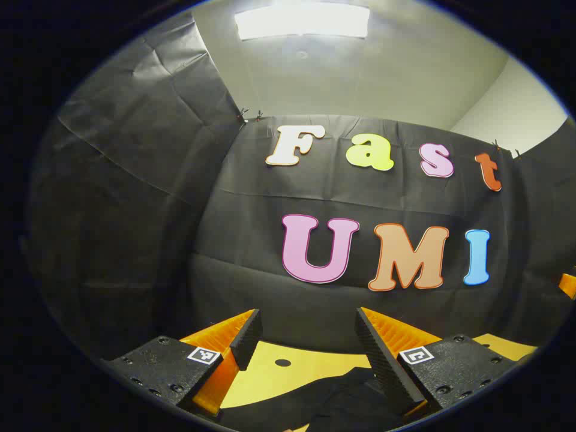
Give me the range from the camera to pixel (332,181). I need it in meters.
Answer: 0.783 meters
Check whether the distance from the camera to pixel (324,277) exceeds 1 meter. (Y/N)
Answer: N
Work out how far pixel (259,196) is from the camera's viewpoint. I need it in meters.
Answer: 0.844 meters
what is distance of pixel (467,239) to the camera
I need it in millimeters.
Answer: 530 millimeters
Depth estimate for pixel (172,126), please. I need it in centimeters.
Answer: 54.8 centimeters
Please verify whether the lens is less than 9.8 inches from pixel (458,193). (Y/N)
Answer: N
